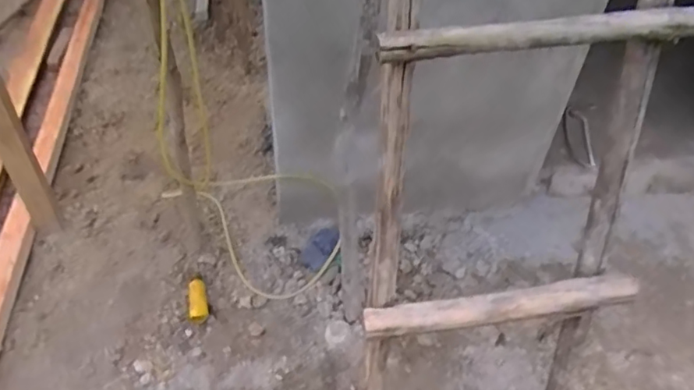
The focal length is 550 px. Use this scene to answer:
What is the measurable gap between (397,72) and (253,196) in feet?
3.940

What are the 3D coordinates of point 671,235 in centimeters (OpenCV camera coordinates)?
(118.3, 14.9, 202.1)

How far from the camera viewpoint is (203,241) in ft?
5.870

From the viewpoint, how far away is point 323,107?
1666mm

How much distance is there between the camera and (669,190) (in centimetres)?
202.2

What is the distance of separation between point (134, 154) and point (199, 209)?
16.02 inches

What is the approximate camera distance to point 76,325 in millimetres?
1632

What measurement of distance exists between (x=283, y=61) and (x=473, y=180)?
2.533 ft

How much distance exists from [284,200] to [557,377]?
1.021 metres

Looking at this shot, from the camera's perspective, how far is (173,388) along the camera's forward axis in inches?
58.99

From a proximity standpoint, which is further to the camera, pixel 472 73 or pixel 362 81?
pixel 472 73

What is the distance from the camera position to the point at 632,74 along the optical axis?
0.853 metres

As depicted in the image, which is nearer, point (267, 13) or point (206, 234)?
point (267, 13)

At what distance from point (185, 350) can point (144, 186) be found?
0.690 meters

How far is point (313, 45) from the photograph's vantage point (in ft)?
5.159

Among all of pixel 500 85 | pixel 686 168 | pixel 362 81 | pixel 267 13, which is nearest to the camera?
pixel 362 81

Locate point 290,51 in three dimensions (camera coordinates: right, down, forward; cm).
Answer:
(-16.0, -40.8, 157.5)

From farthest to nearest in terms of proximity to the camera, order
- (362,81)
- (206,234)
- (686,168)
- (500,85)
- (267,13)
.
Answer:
(686,168) → (206,234) → (500,85) → (267,13) → (362,81)

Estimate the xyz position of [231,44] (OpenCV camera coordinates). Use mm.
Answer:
(-550, -717, 2637)

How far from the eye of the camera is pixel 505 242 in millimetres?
1895

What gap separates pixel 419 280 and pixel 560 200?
62.7 centimetres

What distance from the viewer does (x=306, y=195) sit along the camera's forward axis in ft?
5.994

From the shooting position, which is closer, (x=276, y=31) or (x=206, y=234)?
(x=276, y=31)
